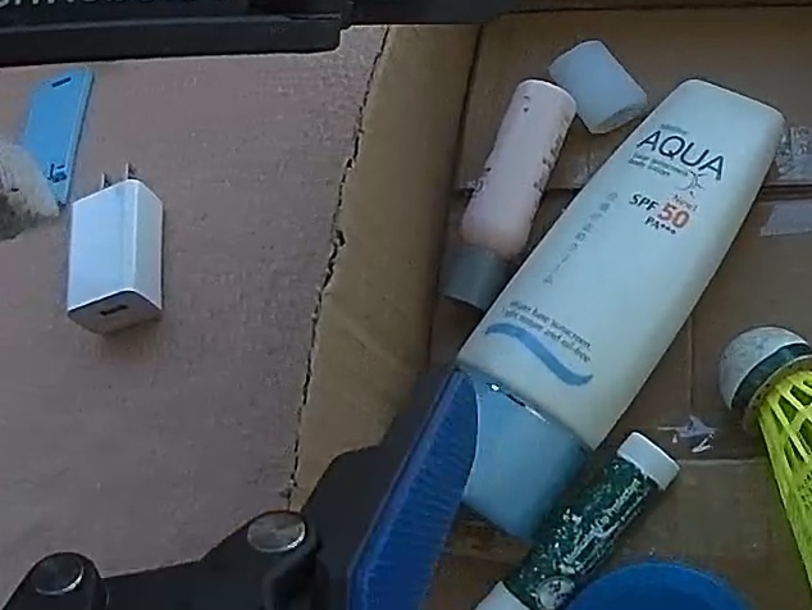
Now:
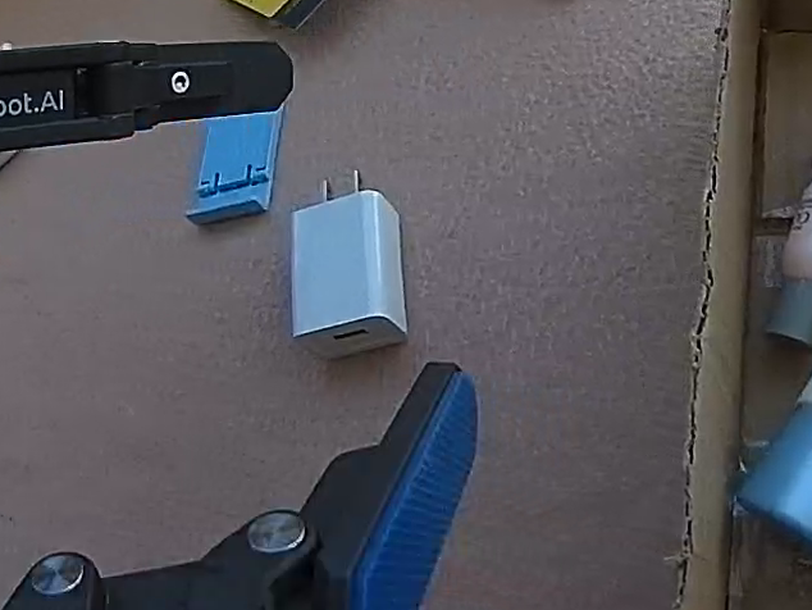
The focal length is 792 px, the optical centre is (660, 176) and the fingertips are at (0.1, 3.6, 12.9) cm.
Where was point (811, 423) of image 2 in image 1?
[469, 384]
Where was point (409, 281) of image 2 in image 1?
[166, 261]
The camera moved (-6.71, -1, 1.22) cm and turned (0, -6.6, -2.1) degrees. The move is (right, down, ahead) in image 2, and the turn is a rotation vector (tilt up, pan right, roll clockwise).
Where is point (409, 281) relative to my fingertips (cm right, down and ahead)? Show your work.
In image 1: (166, 261)
Lens distortion: too large to triangulate
Depth ≈ 25.4 cm
Right of the camera ≈ -8.4 cm
Down from the camera ≈ 3.5 cm
From the fingertips = (right, down, depth) - fingertips = (-8.4, 3.5, 25.4) - (0.1, 3.6, 12.9) = (-8.5, -0.1, 12.5) cm
If I closed now, would that point be between the fingertips? no
